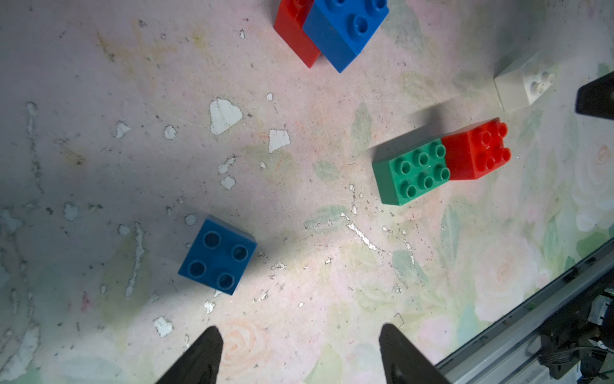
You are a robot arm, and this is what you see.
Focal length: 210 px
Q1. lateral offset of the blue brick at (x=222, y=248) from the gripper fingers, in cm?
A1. Left by 4.3 centimeters.

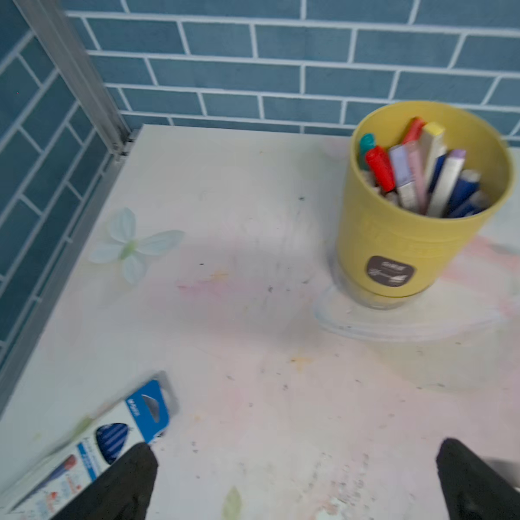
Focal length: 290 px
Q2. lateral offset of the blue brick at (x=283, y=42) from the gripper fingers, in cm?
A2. Left by 1.6 centimeters.

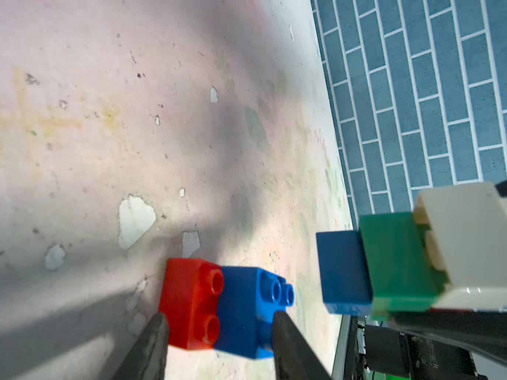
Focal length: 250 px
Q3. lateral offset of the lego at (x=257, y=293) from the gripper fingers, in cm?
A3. Right by 1.4 centimeters.

